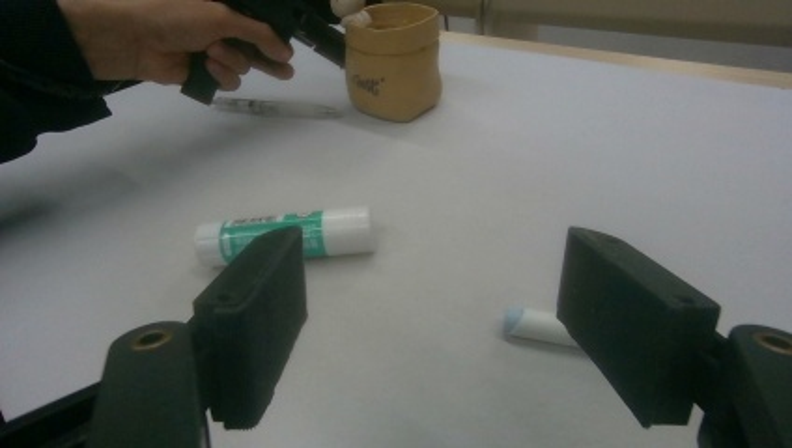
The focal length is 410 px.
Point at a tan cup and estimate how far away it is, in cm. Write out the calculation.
Location: (395, 86)
Endpoints: (346, 62), (438, 62)
Apparent size = 438 - 346 = 92 px
True size ≈ 7.5 cm
Distance = focal length · true size / apparent size = 410 · 7.5 / 92 = 33.4 cm
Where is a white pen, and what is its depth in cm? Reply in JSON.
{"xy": [286, 109], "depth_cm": 37.9}
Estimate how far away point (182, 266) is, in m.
0.238
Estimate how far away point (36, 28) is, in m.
0.243
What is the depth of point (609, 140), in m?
0.300
